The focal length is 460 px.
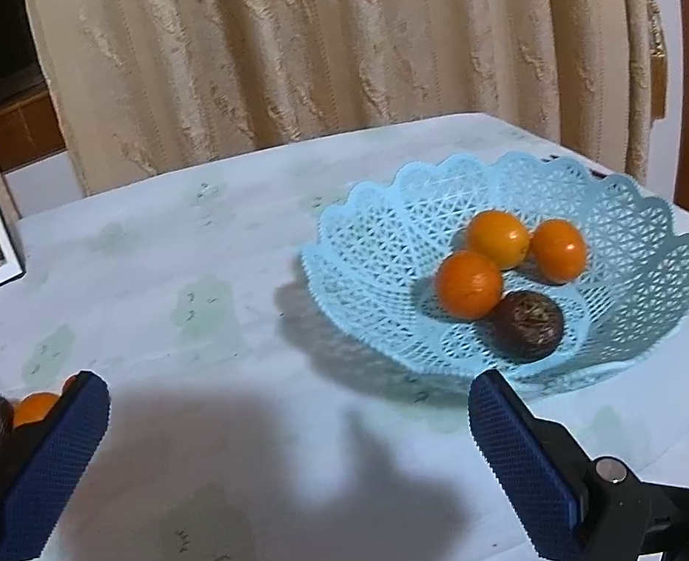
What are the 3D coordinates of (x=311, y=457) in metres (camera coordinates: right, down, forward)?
(-0.013, 0.080, 0.195)

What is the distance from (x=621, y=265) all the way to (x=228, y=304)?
258 mm

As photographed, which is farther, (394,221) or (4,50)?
(4,50)

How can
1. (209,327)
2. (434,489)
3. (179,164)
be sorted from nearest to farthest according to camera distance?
(434,489), (209,327), (179,164)

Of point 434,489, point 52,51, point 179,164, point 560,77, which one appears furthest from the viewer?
point 560,77

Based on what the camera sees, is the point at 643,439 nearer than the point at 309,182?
Yes

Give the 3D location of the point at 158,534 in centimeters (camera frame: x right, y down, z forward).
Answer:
(-7.6, 11.3, 16.4)

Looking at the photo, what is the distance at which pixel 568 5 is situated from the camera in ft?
2.34

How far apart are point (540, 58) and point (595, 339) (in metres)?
0.73

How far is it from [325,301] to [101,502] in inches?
5.78

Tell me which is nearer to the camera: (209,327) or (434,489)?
(434,489)

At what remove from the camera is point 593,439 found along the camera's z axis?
0.17 m

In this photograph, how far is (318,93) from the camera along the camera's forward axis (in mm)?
757

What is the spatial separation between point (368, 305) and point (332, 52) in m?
0.60

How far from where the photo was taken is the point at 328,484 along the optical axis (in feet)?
0.60

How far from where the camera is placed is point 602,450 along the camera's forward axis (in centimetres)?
16.8

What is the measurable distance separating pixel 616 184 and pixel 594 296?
0.08m

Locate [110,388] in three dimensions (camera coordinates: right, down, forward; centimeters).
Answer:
(-14.0, 6.8, 24.5)

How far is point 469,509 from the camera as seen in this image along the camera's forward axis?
6.39 inches

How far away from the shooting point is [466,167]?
12.35 inches

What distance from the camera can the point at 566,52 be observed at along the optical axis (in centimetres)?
77.3

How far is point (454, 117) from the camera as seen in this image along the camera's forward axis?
1.844 ft

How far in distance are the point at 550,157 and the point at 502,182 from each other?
0.577 ft
